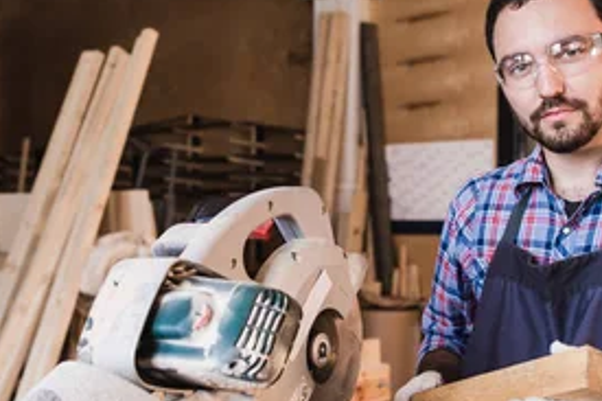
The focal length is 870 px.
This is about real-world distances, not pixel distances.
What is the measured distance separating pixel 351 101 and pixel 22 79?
3784mm

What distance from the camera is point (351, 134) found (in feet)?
18.1

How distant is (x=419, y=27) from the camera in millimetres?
5539

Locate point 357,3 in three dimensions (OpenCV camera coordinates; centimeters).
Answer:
(36, -124, 558)

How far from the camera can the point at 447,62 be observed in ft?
17.8

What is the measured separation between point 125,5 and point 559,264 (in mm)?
6346

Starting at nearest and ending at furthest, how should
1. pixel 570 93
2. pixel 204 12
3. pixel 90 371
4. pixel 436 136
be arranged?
pixel 90 371 < pixel 570 93 < pixel 436 136 < pixel 204 12

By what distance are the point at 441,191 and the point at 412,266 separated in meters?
0.54

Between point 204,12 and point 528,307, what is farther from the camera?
point 204,12

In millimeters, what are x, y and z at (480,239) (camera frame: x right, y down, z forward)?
(322, 71, 1558)

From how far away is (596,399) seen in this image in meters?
1.04

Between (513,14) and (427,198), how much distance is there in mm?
4039

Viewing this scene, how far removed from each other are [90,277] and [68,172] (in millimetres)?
2052

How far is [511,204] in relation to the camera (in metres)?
1.53

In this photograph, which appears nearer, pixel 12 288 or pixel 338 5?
pixel 12 288

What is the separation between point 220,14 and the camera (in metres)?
6.57

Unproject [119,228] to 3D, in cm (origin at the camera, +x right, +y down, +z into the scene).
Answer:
(-74, 12, 354)

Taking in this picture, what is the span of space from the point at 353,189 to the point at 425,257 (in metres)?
0.61

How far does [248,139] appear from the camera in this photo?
524 centimetres

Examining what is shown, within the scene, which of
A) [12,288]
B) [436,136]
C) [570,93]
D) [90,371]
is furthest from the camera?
[436,136]

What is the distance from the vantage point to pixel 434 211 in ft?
17.6

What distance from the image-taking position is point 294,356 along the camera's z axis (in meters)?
0.96

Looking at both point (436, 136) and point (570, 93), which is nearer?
point (570, 93)
